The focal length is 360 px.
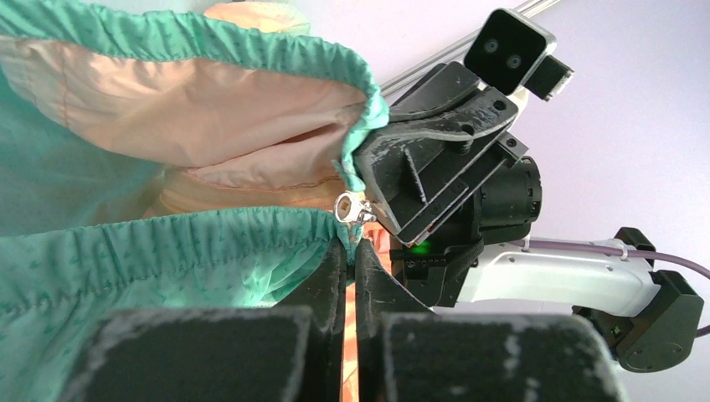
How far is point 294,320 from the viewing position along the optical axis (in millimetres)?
35

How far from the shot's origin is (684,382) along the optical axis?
0.676 m

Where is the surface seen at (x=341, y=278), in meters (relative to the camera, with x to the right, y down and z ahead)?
(-0.005, 0.021, 0.099)

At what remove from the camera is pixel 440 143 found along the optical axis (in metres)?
0.192

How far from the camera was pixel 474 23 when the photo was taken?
2.943ft

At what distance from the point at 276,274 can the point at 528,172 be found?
0.215m

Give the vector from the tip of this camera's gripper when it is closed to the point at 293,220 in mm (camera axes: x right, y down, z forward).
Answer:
(-26, -10, 7)

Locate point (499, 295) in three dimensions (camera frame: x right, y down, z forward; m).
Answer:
(0.132, 0.087, 0.334)

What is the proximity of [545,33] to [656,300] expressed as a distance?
273 millimetres

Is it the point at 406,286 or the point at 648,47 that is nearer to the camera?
the point at 406,286

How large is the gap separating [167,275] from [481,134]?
0.551ft

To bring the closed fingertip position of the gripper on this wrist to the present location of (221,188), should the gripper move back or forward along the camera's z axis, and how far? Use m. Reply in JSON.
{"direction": "forward", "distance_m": 0.038}

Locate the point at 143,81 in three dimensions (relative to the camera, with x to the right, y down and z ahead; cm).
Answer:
(-9.2, -5.1, 15.3)

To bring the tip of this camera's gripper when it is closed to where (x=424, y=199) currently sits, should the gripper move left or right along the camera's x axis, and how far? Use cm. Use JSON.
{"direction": "right", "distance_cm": 3.9}

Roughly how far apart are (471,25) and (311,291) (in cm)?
98.5

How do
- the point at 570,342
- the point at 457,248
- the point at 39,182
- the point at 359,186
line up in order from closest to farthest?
the point at 570,342, the point at 359,186, the point at 39,182, the point at 457,248

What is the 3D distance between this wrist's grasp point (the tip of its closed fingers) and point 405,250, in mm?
166

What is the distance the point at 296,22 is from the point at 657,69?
2.577 ft

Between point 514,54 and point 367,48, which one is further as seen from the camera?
point 367,48

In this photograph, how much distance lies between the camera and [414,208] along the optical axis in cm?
19.5

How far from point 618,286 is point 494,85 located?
233 mm

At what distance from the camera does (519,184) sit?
27.9 centimetres

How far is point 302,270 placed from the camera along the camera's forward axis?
16.0 cm

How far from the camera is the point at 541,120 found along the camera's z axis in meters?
0.869

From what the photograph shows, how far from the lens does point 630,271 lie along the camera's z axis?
328 mm

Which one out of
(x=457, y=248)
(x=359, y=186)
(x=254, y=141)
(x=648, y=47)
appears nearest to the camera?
(x=359, y=186)

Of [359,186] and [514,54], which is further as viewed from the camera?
[514,54]
